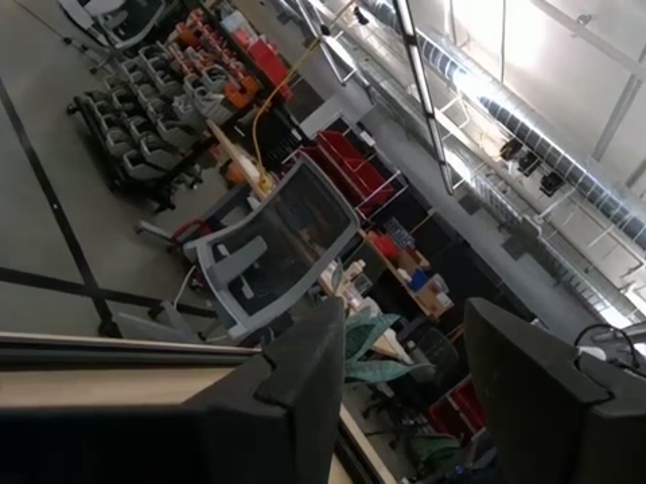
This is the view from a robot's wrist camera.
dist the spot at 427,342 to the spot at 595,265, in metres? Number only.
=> 1.71
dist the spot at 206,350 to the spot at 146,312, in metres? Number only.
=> 1.78
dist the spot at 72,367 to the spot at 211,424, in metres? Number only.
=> 0.46
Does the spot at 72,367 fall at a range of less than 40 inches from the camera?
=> yep
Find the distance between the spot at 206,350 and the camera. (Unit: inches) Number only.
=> 25
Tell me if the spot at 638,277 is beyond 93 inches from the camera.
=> yep
